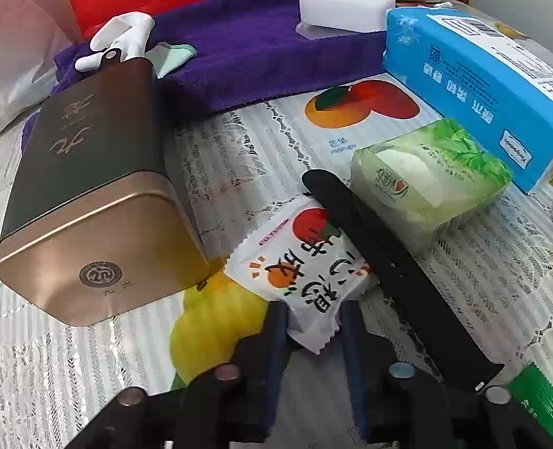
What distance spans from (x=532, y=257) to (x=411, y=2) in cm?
45.5

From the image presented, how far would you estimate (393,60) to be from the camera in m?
0.212

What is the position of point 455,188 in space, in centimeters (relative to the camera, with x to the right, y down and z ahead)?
(8.1, -1.7, 12.8)

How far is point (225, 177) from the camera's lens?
0.577 feet

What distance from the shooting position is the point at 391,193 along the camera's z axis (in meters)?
0.130

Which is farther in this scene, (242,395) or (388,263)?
(388,263)

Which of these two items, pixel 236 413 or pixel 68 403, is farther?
pixel 68 403

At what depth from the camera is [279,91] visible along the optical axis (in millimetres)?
209

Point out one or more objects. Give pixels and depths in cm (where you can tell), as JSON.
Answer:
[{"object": "green tissue pack", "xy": [426, 177], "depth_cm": 13.2}, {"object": "black strap", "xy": [390, 270], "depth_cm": 12.3}, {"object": "gold-and-dark tin box", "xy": [95, 192], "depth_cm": 9.2}, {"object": "white snack packet", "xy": [305, 270], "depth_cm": 13.2}, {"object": "blue tissue pack", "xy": [488, 89], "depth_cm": 14.0}, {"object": "purple towel", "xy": [255, 47]}]

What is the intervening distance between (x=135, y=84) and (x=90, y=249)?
0.084 metres

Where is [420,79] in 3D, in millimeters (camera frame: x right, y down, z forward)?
(101, -106, 196)

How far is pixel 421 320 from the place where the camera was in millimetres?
109

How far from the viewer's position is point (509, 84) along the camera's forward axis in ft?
0.413

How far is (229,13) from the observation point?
31.9 centimetres

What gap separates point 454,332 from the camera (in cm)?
10.4

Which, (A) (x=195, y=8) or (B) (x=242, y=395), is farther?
(A) (x=195, y=8)

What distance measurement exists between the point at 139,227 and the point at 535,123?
189 mm

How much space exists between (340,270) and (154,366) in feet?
0.293
